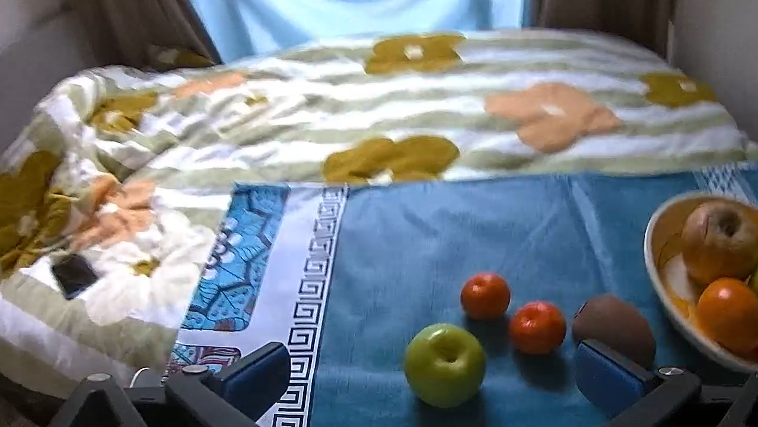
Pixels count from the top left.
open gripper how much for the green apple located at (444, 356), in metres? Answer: 0.052 metres
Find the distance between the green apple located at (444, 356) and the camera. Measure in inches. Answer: 10.4 inches
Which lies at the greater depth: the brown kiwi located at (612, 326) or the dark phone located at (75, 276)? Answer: The dark phone
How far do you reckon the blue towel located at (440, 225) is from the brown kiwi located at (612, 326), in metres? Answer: 0.190 metres
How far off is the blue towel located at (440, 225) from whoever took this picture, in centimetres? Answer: 41.4 centimetres
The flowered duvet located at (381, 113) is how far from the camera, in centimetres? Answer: 95.8 centimetres
